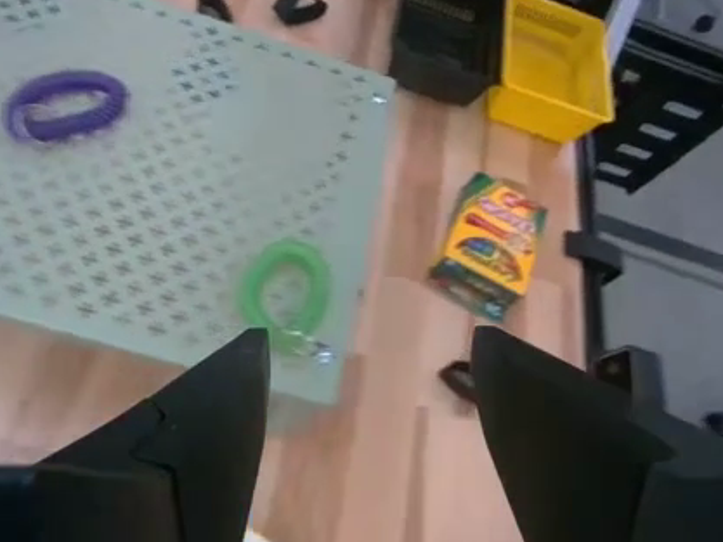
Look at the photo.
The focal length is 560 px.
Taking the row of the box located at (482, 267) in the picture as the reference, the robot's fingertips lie below it.
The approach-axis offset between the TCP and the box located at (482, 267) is 0.322 m.
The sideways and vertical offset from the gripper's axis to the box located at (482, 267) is 0.114 m to the right and 0.109 m down.
